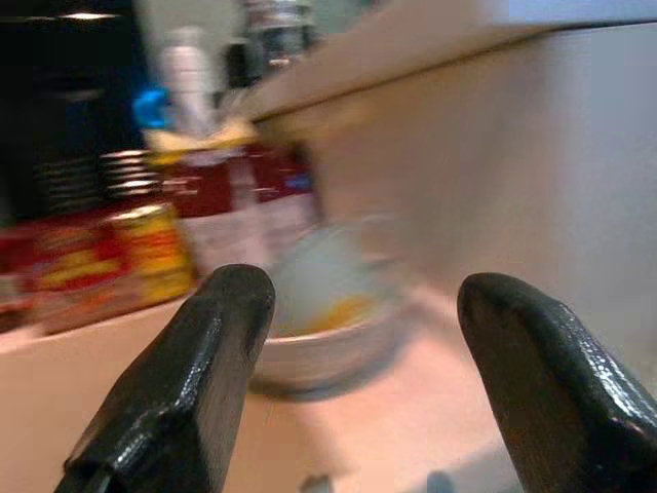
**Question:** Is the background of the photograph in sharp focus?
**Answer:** No, the background is noticeably blurred, apparently from camera motion.

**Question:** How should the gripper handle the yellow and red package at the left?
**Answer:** It should grip the package gently by its sides and keep it upright to avoid crushing or spilling it.

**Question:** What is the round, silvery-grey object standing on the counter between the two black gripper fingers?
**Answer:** A metal bowl or pot

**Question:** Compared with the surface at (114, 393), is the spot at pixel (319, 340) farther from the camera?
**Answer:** yes

